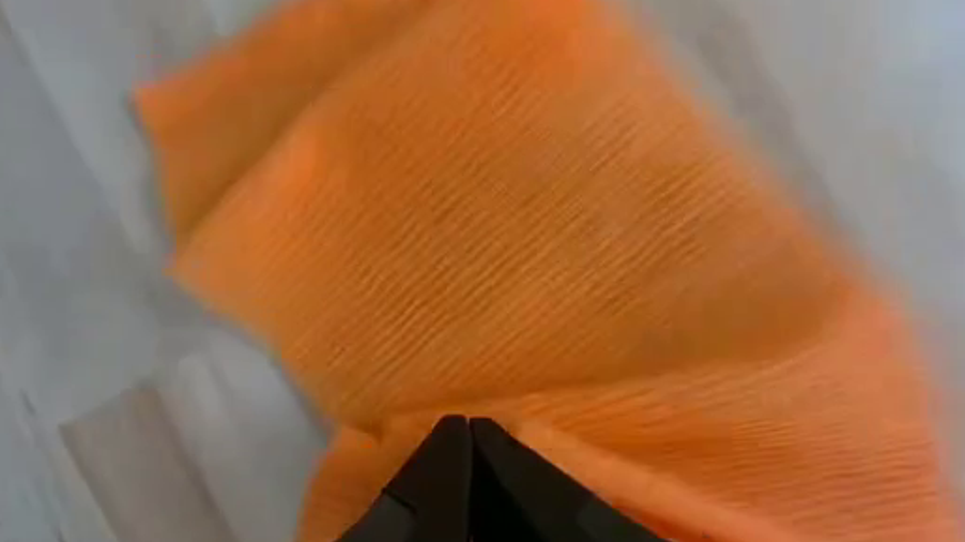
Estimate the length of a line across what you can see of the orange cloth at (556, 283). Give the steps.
True span ≈ 14.2 cm
Endpoints: (183, 283), (864, 283)
Span in the image = 864 - 183 = 681 px
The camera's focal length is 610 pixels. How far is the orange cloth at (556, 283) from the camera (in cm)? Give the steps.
Distance = focal length · true span / span in the image = 610 · 14.2 / 681 = 12.7 cm
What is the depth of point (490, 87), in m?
0.118
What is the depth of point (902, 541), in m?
0.119
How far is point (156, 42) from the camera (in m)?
0.141
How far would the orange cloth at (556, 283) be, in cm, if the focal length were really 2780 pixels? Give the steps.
Distance = focal length · true span / span in the image = 2780 · 14.2 / 681 = 58.0 cm
